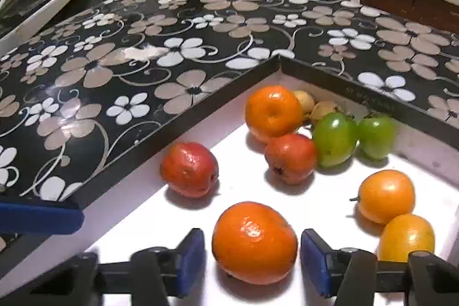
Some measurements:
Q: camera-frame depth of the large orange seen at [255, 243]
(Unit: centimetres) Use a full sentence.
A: The large orange seen at [255, 243] lies at roughly 13.8cm from the camera.
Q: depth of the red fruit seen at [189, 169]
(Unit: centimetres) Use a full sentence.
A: The red fruit seen at [189, 169] lies at roughly 18.3cm from the camera.
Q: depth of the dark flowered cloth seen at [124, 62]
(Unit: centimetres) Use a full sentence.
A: The dark flowered cloth seen at [124, 62] lies at roughly 34.2cm from the camera.
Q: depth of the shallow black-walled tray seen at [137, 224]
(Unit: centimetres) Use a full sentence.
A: The shallow black-walled tray seen at [137, 224] lies at roughly 18.9cm from the camera.
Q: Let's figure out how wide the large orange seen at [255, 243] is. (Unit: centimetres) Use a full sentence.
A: The true width of the large orange seen at [255, 243] is 4.0cm.
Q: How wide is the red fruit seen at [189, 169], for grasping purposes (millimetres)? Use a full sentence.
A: The breadth of the red fruit seen at [189, 169] is about 35mm.
